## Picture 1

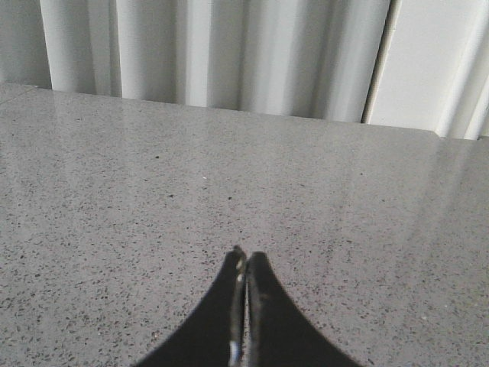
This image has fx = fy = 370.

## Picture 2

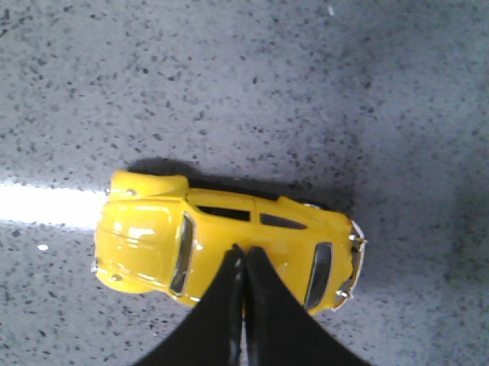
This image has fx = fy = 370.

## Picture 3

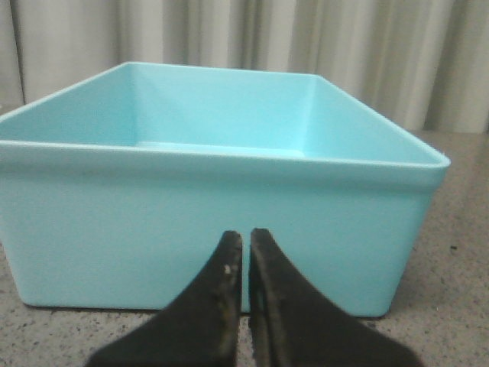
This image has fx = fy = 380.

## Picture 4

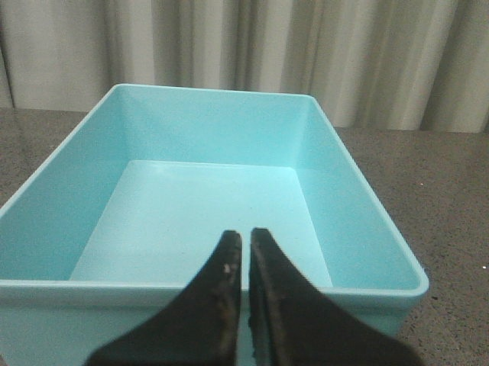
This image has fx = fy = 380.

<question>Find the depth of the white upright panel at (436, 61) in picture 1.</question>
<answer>About 57.4 cm.</answer>
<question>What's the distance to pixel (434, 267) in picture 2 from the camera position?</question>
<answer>About 17.4 cm.</answer>
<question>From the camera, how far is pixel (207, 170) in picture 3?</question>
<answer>About 18.4 cm.</answer>
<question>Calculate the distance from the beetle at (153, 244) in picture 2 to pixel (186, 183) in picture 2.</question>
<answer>About 2.6 cm.</answer>
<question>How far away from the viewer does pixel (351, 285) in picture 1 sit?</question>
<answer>About 29.1 cm.</answer>
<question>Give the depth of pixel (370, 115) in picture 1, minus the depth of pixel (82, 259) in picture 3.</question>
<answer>42.4 cm.</answer>
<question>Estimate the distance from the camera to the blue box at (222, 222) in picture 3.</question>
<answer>About 19.7 cm.</answer>
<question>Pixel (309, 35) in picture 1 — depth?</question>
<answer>About 58.8 cm.</answer>
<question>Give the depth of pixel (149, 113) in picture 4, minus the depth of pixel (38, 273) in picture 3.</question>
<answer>25.2 cm.</answer>
